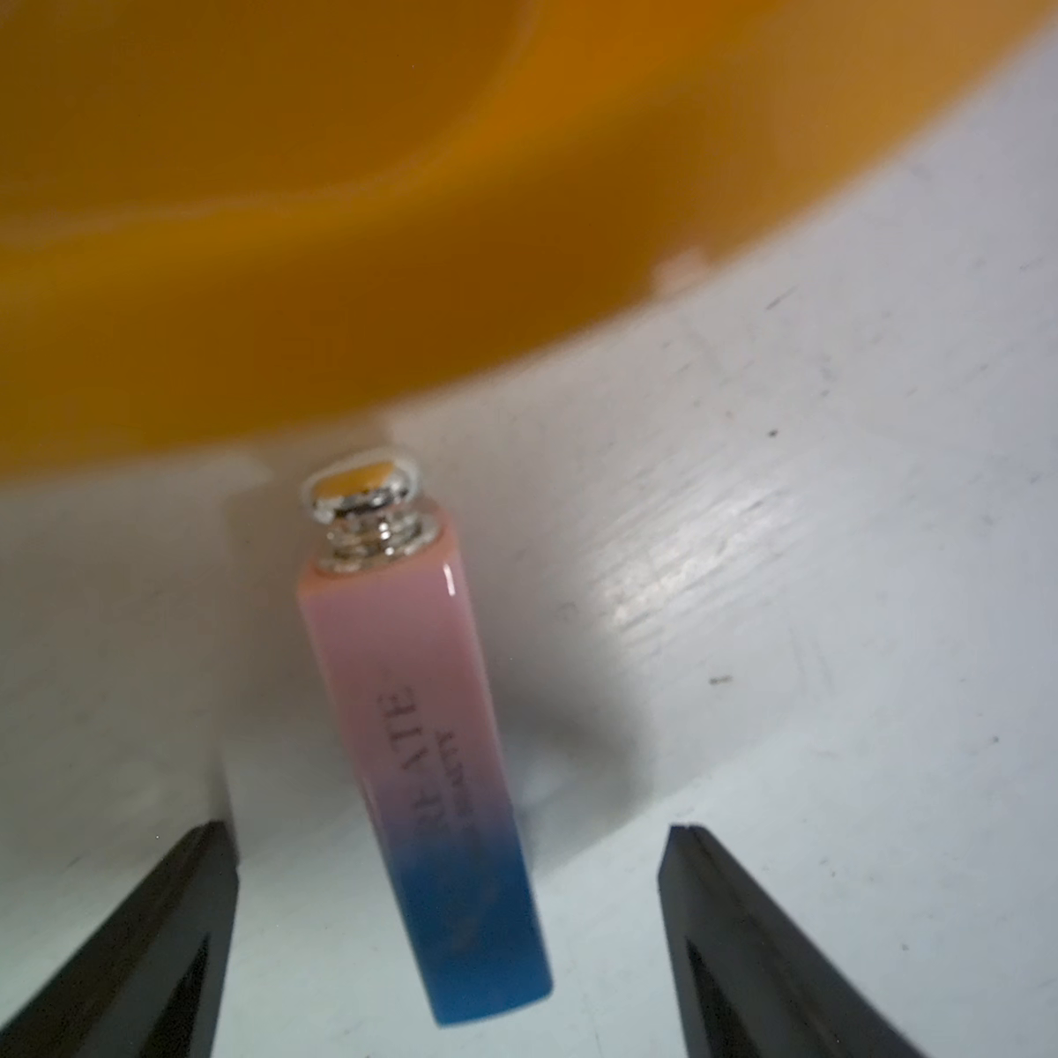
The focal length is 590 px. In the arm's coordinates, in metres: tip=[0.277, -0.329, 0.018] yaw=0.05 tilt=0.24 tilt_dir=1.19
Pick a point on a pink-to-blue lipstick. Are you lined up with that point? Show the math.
Pink-to-blue lipstick: at (422, 759)
Spot straight below the gripper: (469, 857)
Gap right in the picture ≈ -0.008 m
Gap up in the picture ≈ 0.025 m
Picture right, in the arm's axes = (cos(yaw), sin(yaw)) = (cos(0.05), sin(0.05)) = (0.999, 0.050)
Picture up, in the arm's axes = (-sin(yaw), cos(yaw)) = (-0.050, 0.999)
Move = gap right * picture right + gap up * picture up = -0.008 * (0.999, 0.050) + 0.025 * (-0.050, 0.999) = (-0.009, 0.025) m
Target = tip + move = (0.277, -0.329) + (-0.009, 0.025) = (0.268, -0.304) m
Distance to move = sqrt((-0.009)^2 + 0.025^2) = 0.027 m
Lined up (within 0.02 m)? 0.027 >= 0.02, so no
